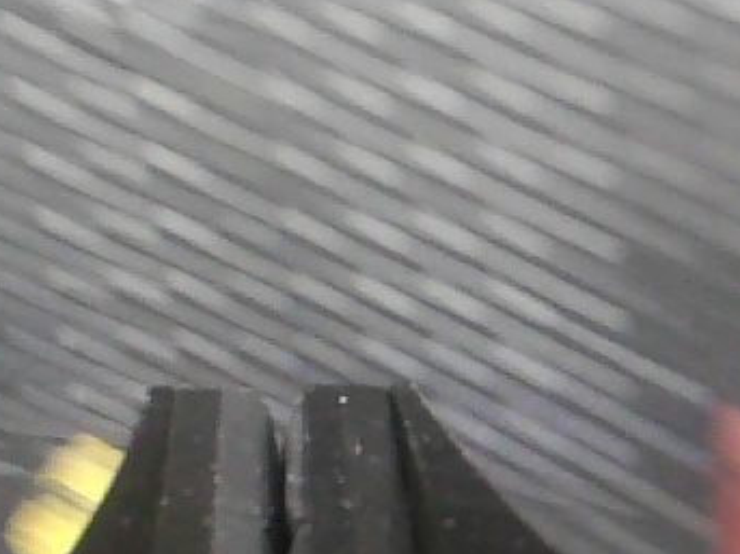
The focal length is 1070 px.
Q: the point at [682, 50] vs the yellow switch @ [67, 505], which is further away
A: the yellow switch @ [67, 505]
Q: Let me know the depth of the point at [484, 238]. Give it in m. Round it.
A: The camera is 0.26 meters from the point at [484, 238].
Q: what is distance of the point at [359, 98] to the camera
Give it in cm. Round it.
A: About 25 centimeters from the camera.
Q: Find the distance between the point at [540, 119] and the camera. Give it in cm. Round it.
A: Maybe 25 centimeters.
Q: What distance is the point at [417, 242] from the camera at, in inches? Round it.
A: I'd say 10 inches.
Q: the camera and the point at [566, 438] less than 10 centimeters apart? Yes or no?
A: no
